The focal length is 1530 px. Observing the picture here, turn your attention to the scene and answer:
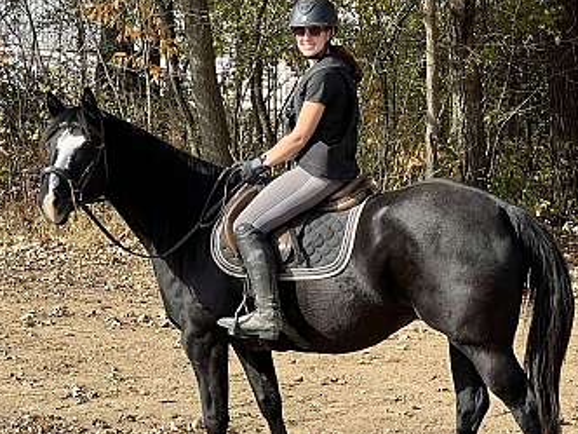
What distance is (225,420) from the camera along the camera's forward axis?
276 inches

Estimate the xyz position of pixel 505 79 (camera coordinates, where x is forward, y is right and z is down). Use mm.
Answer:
(16954, 2416, -1534)

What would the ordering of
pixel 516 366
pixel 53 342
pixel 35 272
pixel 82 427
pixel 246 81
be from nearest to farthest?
pixel 516 366 < pixel 82 427 < pixel 53 342 < pixel 35 272 < pixel 246 81

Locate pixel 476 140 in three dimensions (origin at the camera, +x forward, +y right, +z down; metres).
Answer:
(16.37, 2.01, -0.82)

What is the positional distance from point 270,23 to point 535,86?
3.10 meters

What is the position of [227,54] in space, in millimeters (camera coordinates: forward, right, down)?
(16733, -674, -1769)

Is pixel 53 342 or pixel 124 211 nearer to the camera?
pixel 124 211

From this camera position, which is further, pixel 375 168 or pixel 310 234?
pixel 375 168

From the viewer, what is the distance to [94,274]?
14.0m

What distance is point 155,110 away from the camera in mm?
17258

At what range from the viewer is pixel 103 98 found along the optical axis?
1736cm

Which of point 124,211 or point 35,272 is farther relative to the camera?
point 35,272

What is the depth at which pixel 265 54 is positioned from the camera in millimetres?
16356

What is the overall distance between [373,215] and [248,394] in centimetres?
316

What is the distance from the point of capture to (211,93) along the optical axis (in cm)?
1513

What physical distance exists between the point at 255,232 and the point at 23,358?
4.46 metres

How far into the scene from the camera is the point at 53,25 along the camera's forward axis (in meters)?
17.6

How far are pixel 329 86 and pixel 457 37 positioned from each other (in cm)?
984

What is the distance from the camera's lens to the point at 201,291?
686cm

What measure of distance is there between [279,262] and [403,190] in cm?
63

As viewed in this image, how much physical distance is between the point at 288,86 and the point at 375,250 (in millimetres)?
11074

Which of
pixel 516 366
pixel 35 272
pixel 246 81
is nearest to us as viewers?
pixel 516 366

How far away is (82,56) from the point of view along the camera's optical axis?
57.4ft
